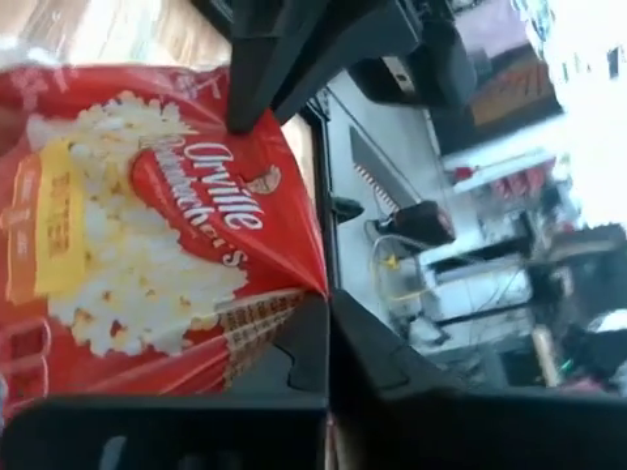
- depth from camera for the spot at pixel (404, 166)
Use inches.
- It's 179.6 inches away.
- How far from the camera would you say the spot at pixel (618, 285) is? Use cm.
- Around 284.3 centimeters.
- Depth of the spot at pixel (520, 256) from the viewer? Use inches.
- Estimated at 123.5 inches.
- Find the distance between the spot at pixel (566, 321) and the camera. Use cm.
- Close to 299.8 centimeters.
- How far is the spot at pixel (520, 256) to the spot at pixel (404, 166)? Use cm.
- About 175.5 centimeters, straight-line.
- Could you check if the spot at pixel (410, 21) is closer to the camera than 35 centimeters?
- yes
